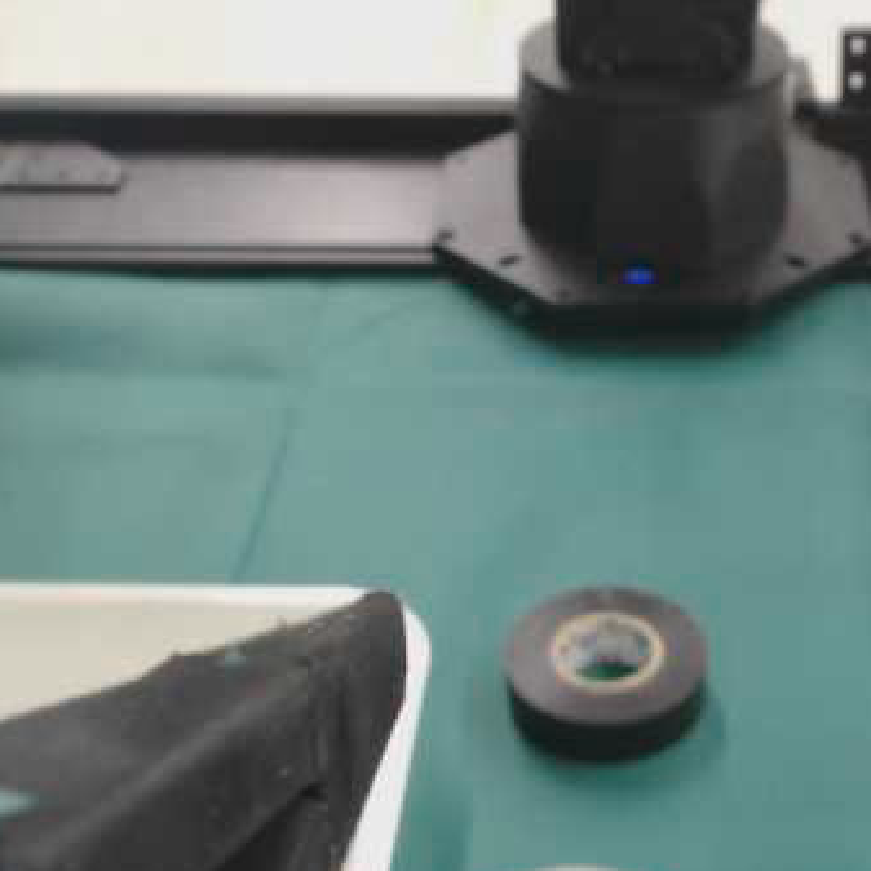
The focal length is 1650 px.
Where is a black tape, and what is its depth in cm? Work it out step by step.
Location: (608, 665)
Edge pixels: (507, 675), (704, 675)
Span in the image = 704 − 507 = 197 px
Actual span ≈ 6.4 cm
Distance = focal length × actual span ÷ span in the image = 1650 × 6.4 ÷ 197 = 53.6 cm
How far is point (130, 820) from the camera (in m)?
0.099
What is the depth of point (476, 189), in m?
0.794
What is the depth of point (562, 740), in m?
0.528
